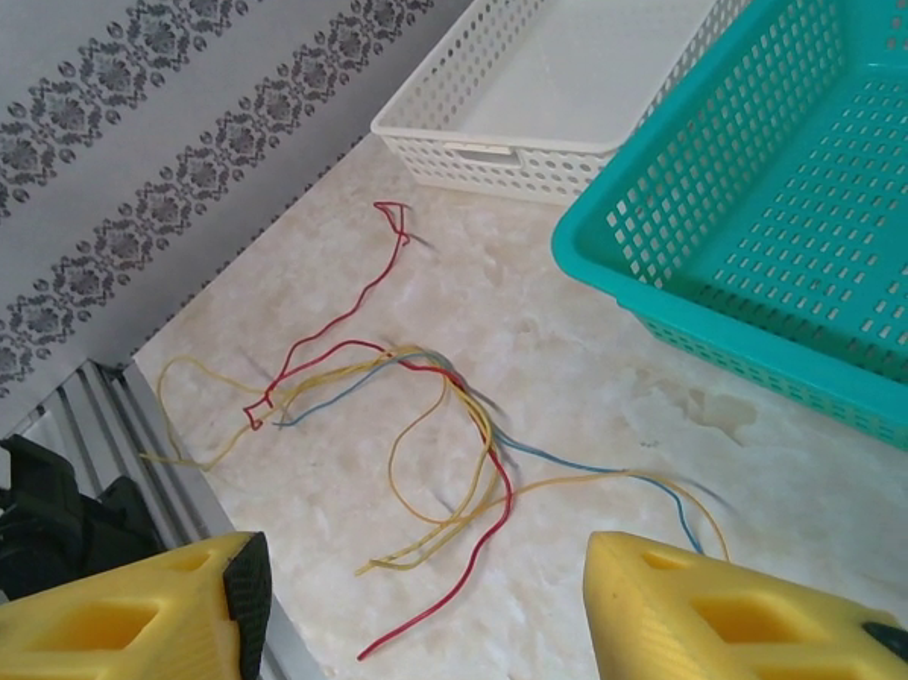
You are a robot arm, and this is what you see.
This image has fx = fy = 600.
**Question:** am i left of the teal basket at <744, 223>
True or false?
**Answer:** True

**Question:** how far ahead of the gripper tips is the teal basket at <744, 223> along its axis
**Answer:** 33.6cm

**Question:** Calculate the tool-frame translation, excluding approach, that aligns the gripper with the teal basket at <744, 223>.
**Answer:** Right 22.5cm and down 3.7cm

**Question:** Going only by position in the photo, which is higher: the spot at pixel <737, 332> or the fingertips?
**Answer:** The spot at pixel <737, 332>

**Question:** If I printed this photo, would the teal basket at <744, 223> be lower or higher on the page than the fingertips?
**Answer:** Higher

